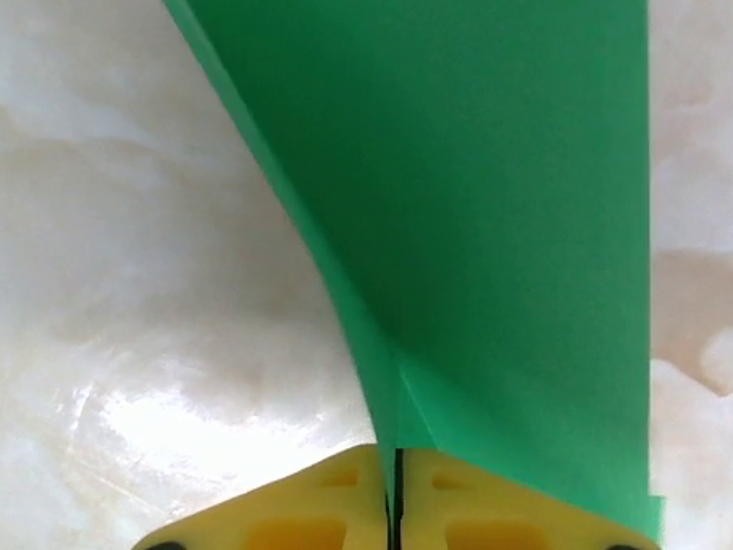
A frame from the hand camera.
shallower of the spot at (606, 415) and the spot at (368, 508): The spot at (368, 508).
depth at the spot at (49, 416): 122 mm.
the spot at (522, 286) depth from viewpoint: 120 mm.
